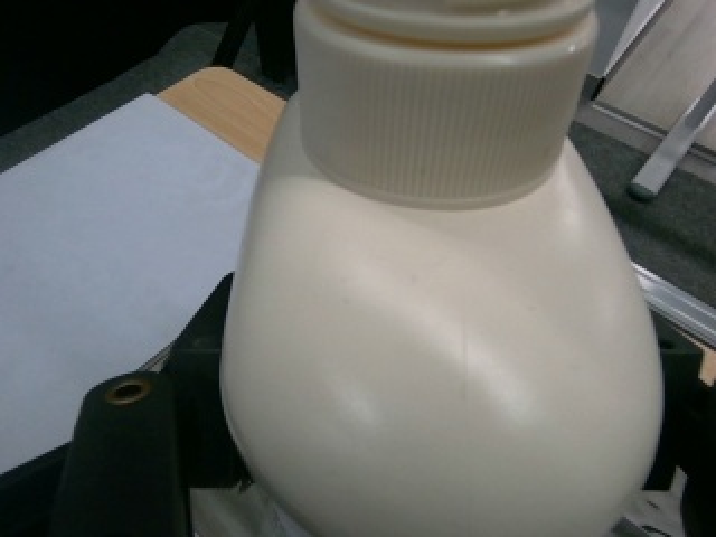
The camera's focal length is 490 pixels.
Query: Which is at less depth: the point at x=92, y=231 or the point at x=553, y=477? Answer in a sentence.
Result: Depth-wise, of the point at x=92, y=231 and the point at x=553, y=477, the nearer is the point at x=553, y=477.
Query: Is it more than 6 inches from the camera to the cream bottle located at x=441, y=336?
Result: no
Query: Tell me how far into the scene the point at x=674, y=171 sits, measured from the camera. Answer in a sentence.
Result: The photo places the point at x=674, y=171 at a depth of 51.7 inches.
